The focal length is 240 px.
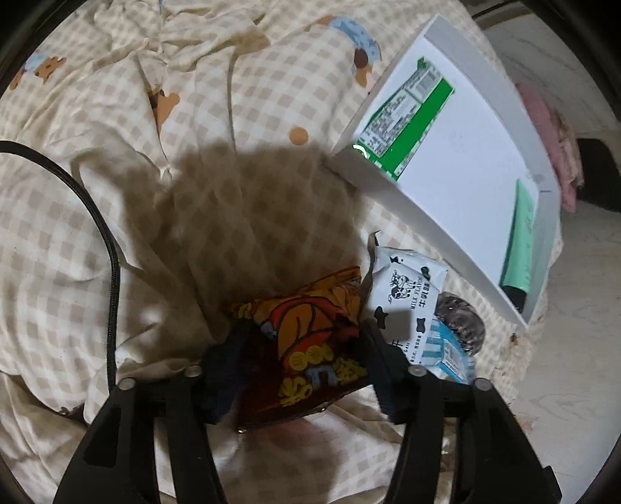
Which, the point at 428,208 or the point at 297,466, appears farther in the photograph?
the point at 428,208

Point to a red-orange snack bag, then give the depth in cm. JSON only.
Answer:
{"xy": [307, 341], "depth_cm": 10.2}

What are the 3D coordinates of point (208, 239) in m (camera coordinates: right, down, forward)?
(-0.046, -0.012, 0.108)

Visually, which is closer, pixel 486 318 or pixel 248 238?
pixel 248 238

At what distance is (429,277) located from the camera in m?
0.134

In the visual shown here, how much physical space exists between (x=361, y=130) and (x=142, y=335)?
150 millimetres

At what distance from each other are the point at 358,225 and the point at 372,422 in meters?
0.125

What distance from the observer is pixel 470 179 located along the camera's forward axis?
0.156 metres

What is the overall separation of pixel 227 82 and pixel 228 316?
13.5 cm

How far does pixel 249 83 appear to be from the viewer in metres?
0.108

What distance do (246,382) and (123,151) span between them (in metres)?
0.139

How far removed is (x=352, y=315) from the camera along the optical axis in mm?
111

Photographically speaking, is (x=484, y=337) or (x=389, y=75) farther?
(x=484, y=337)

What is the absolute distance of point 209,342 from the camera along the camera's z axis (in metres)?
0.097

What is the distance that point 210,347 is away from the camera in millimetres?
95

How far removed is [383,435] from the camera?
0.115 m

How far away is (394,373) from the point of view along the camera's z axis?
0.076m

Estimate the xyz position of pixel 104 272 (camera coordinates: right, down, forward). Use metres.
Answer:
(-0.086, 0.003, 0.076)
